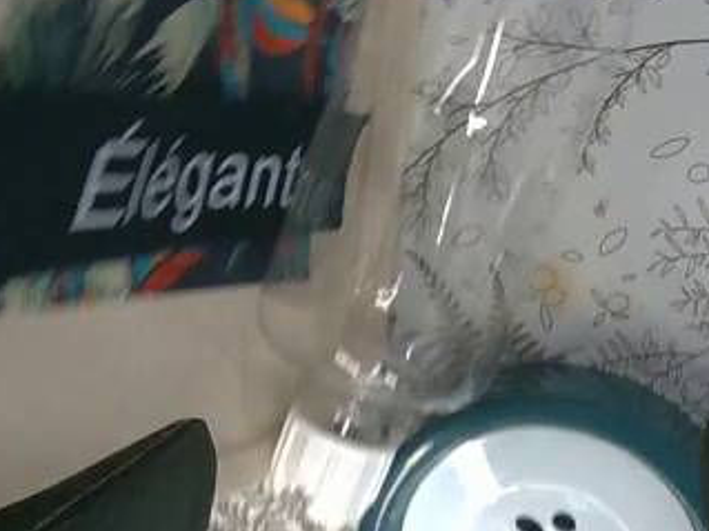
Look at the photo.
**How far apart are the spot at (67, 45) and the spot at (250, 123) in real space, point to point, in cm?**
7.0 cm

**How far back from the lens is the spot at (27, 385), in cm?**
18.2 cm

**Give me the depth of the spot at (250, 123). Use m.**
0.219 m

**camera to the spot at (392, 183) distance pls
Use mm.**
277 mm

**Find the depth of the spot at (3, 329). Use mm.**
176 mm

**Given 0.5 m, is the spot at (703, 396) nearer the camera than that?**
yes

